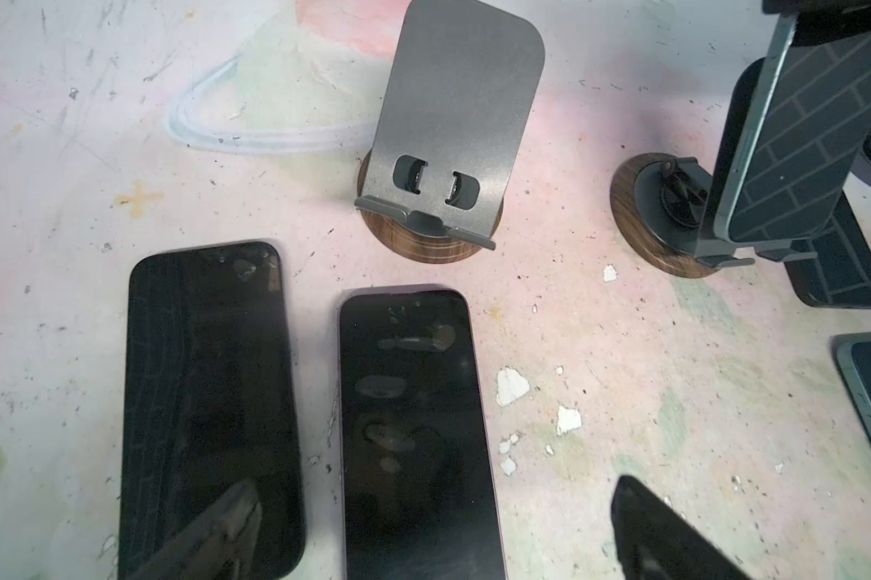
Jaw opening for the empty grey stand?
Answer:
6.8 centimeters.
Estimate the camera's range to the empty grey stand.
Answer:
17.5 centimeters.
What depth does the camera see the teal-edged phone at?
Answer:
16.9 centimeters.
